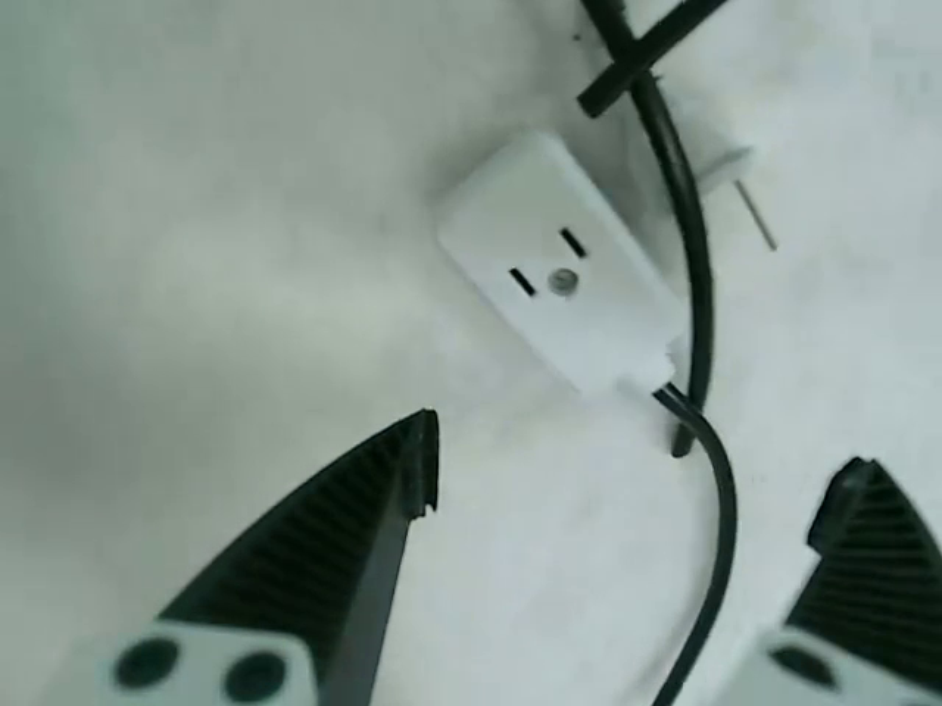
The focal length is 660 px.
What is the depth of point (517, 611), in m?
0.187
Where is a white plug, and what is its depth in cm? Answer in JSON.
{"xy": [527, 227], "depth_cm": 12.4}
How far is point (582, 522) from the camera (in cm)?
17.5
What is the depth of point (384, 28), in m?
0.127
